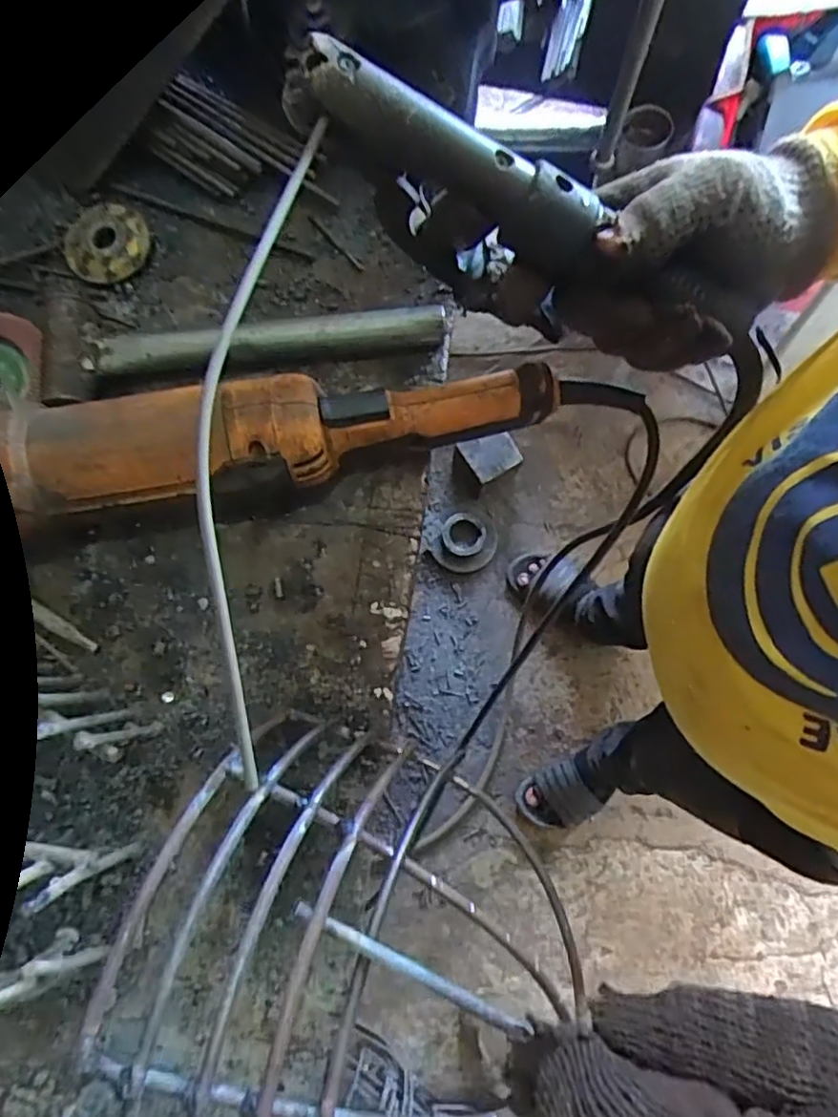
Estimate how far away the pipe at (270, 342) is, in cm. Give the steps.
Endpoints: (95, 359), (446, 326)
True size ~ 21.4 cm
Size in the image = sqrt((446 - 95)**2 + (359 - 326)**2) = 353 px
Focal length ~ 640 px
Distance = focal length * true size / size in the image = 640 * 21.4 / 353 = 38.8 cm
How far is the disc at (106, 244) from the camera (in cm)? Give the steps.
Endpoints: (61, 245), (152, 245)
True size ~ 5.9 cm
Size in the image = 152 - 61 = 91 px
Distance = focal length * true size / size in the image = 640 * 5.9 / 91 = 41.5 cm
